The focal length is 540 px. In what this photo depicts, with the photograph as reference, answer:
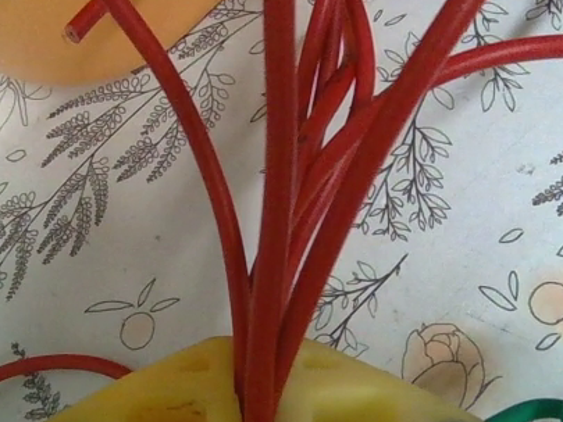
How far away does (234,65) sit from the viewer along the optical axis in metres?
0.136

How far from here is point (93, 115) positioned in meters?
0.138

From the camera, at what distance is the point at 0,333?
0.126 metres

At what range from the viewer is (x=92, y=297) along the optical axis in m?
0.126

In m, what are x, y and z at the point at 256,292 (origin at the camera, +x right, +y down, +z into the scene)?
(-0.003, 0.009, 0.065)

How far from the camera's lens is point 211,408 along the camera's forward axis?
70 mm

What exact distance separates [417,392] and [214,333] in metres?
0.056

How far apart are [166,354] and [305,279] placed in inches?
2.57

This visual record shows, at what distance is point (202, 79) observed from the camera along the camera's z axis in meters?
0.136

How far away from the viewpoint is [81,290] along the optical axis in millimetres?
126

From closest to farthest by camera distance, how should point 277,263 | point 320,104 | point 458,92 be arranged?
point 277,263
point 320,104
point 458,92

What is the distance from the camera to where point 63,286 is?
5.01 inches

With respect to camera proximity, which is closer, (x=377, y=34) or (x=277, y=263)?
(x=277, y=263)

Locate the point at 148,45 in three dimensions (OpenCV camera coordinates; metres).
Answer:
(-0.019, -0.024, 0.074)

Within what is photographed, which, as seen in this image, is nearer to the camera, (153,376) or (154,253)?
(153,376)

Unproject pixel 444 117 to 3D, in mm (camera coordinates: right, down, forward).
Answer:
(37, -22, 125)

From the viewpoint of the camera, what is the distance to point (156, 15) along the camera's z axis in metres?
0.123

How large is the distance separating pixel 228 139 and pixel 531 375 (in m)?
0.081

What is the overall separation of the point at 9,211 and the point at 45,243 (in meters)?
0.014

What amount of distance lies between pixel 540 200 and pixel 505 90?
0.087 ft

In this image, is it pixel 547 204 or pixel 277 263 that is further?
pixel 547 204

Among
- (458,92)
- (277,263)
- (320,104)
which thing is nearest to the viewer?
(277,263)

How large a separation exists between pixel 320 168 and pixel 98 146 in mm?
74
